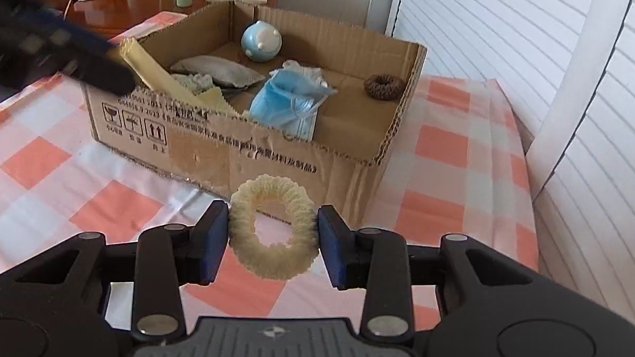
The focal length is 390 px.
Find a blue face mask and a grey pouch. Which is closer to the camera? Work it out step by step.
Blue face mask: at (282, 109), depth ≈ 34.3 cm
Grey pouch: at (227, 73), depth ≈ 38.1 cm
Comparison: 34.3 < 38.1
Closer: blue face mask
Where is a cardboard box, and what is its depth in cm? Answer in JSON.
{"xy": [209, 149], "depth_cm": 26.8}
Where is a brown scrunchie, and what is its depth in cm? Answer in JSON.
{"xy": [384, 87], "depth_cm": 40.8}
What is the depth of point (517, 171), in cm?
34.5
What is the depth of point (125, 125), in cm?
29.8
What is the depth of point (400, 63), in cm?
42.7
